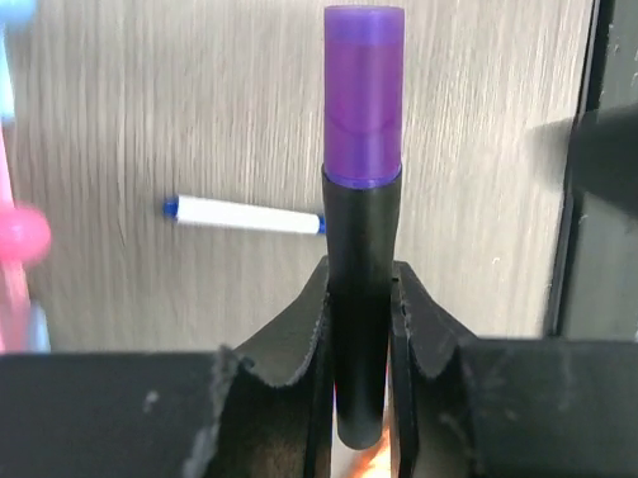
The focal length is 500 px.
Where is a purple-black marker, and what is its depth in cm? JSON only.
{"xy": [363, 34], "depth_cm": 7.9}
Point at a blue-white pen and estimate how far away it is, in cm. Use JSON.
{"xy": [188, 209], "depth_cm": 21.4}
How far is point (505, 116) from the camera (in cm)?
31.2
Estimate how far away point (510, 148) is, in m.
0.320
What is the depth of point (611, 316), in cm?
41.5
